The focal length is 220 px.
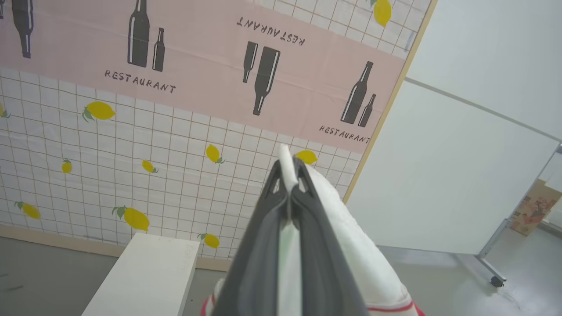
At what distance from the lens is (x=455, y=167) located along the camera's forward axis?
100.8 centimetres

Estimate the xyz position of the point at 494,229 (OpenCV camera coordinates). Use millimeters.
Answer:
(1294, 486, 1224)

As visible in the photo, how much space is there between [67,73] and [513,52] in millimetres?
1557

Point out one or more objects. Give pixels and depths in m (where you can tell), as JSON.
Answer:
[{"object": "shirt", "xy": [351, 250]}, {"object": "lemon-patterned wall", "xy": [88, 154], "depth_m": 0.610}]

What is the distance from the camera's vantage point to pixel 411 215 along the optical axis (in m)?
1.09

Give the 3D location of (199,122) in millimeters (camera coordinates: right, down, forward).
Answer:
(-230, -78, 611)

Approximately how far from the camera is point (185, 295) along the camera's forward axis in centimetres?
62.7

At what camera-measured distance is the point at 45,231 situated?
70.2 centimetres

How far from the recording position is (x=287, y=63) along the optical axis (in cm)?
57.8

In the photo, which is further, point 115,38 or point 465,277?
point 465,277

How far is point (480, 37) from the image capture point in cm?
78.8

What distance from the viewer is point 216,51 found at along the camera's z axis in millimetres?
544

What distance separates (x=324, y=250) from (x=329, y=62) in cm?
60.8

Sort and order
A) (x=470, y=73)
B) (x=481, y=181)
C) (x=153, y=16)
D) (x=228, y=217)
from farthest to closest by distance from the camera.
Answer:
(x=481, y=181) → (x=470, y=73) → (x=228, y=217) → (x=153, y=16)

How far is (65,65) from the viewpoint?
511mm

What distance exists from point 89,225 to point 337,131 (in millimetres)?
903

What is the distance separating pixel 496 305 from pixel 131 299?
169.7 centimetres

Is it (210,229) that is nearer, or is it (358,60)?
(358,60)
